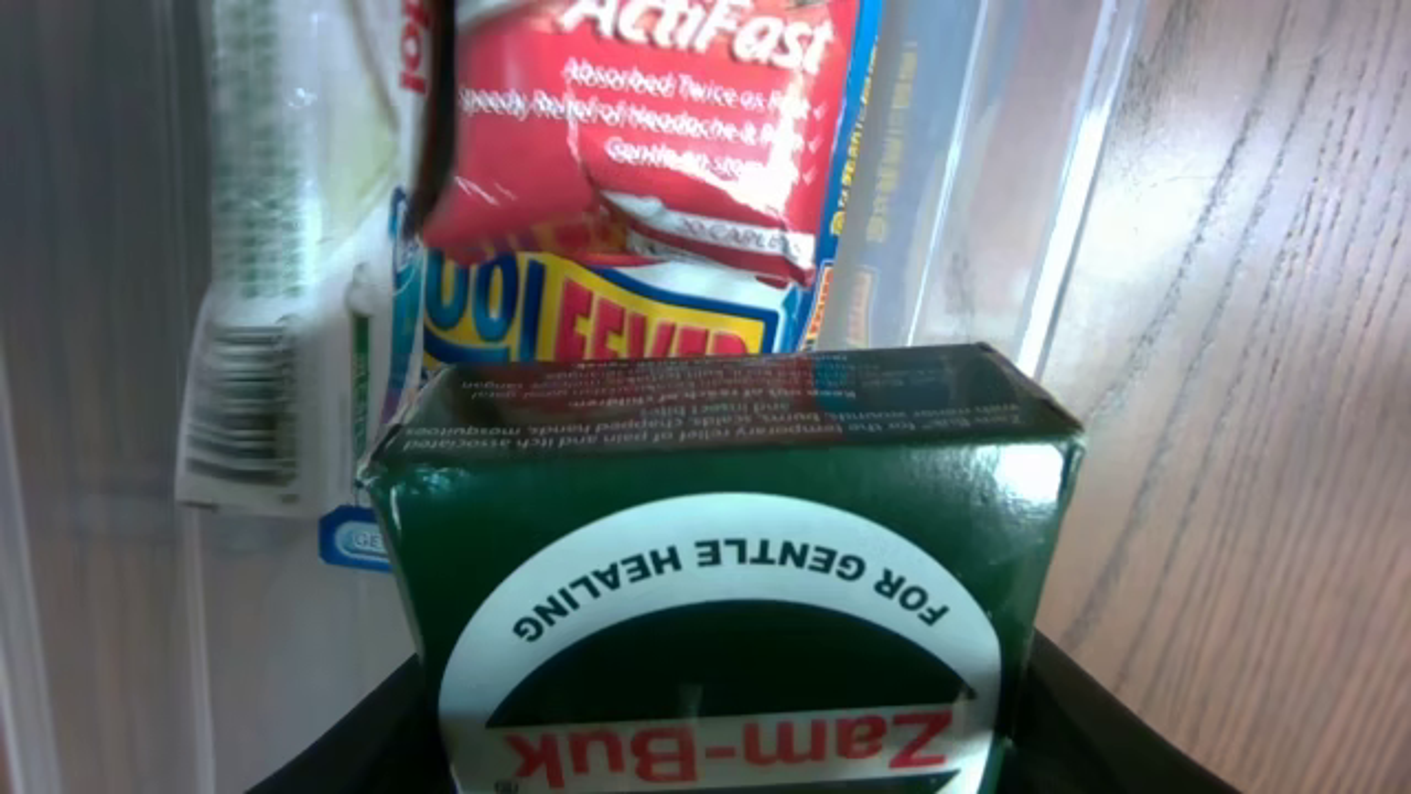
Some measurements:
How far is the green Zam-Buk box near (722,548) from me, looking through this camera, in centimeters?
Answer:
Its depth is about 6.3 cm.
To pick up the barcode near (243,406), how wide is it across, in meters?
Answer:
Maybe 0.014 m.
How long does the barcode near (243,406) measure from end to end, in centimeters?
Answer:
close to 2.4 cm
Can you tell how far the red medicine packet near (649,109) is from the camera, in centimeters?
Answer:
Close to 10.7 cm.
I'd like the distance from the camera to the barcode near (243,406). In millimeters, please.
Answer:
It's about 105 mm away.
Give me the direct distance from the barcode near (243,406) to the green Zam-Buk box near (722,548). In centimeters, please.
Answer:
Straight line: 8.2 cm.
